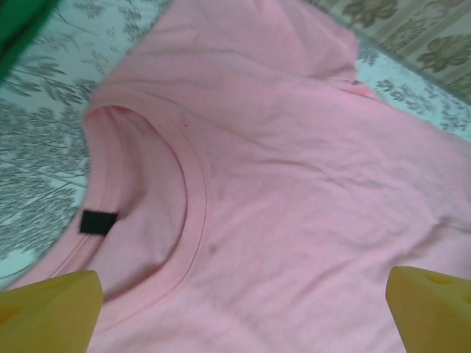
- Estimate where the round collar is relative to the camera in 3D, returning x, y, z in cm with axes x forward, y right, z up.
= (22.2, -3.3, -3.5)
- Give three numbers, x, y, z, in cm: the position of the small black label relative to the camera, with axes x forward, y right, z up.
= (19.6, -9.6, -3.1)
